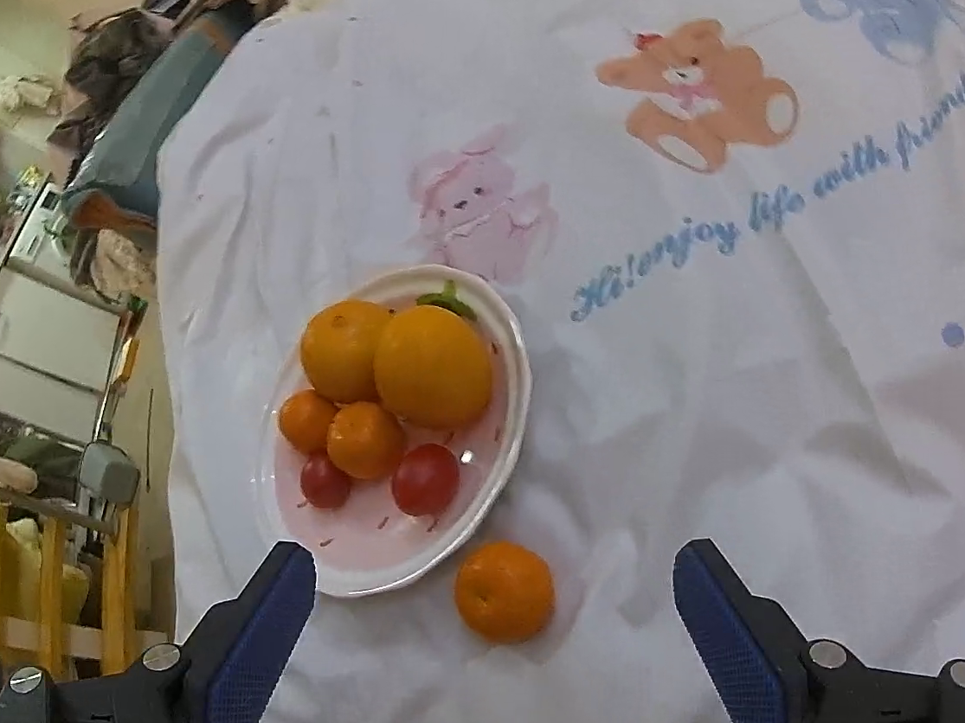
A crop window starts centred on the image; to bring it closer to the cloth near (x=863, y=316), should it slide right or left?

Right.

Which side of the cloth near (x=863, y=316) do I nudge, right or left, so it ends up closer to the middle of the image?

Right.

